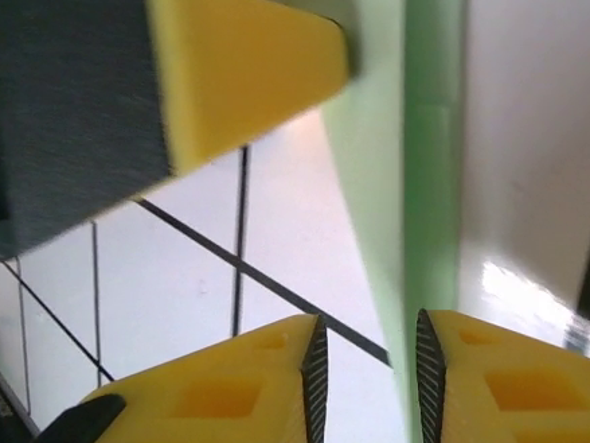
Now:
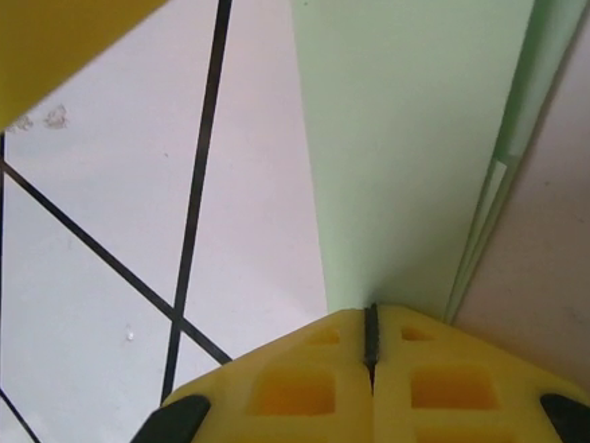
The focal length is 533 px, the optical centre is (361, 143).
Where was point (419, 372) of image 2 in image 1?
on the gripper
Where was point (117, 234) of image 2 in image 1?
[187, 206]
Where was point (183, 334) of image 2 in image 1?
[244, 275]
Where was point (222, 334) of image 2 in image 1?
[274, 267]
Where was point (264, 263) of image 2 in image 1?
[299, 200]
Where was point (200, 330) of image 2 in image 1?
[257, 268]
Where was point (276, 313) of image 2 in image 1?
[312, 238]
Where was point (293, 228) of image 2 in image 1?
[318, 166]
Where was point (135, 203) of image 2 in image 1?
[199, 177]
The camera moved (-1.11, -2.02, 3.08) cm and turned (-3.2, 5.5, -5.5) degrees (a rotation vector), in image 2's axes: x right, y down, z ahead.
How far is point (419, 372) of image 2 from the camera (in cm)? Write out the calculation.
Match in image 1: it moves with the camera, so can't triangulate
Depth by eye ≈ 7.0 cm
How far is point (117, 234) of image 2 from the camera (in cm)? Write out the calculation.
Match in image 1: (187, 206)
Lens distortion: small
Without the rotation = (187, 206) rotated by (3.2, -5.5, 5.5) degrees = (125, 158)
Shift in y = 158 − 234 = -76 px
Pixels from centre = 158 − 143 = 15 px
Depth = (focal length × move down − pixels from centre × move ahead) / shift = (533 × (-2.02) − 15 × 3.08) / (-76) = (-1076.66 − 46.2) / (-76) = -1122.86 / (-76) = 14.8 cm
